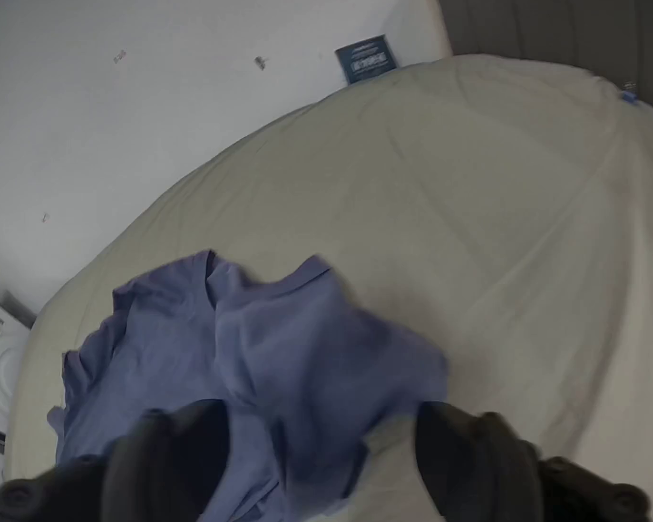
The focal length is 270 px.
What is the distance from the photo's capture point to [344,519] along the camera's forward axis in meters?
0.111

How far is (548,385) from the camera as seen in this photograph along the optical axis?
117 mm

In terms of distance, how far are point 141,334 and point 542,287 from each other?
412mm

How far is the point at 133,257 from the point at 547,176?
0.707m

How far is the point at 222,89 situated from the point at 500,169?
77.3 cm

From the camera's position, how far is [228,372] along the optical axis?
185 mm

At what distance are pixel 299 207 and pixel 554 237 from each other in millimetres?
273

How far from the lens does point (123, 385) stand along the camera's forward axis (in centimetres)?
23.7

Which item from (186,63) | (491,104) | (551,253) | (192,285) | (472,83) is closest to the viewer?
(551,253)

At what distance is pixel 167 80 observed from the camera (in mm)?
594

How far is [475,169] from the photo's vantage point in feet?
0.826

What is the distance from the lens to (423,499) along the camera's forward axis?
0.350 feet

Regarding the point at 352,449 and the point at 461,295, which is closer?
the point at 352,449

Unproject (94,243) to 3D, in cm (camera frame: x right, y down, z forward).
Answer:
(-89.8, -9.0, 79.9)

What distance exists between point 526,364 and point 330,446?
132 millimetres

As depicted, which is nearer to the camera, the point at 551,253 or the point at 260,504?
the point at 260,504

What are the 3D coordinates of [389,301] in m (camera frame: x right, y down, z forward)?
(0.048, 0.031, 0.200)

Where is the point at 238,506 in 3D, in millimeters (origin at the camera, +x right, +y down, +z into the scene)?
(-58, 159, 121)

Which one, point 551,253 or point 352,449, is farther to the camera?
point 551,253

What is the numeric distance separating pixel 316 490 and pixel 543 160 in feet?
1.180

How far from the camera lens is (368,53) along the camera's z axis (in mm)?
699

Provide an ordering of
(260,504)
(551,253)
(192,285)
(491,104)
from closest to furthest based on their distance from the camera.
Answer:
(260,504) → (551,253) → (192,285) → (491,104)

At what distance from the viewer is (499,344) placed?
0.147m
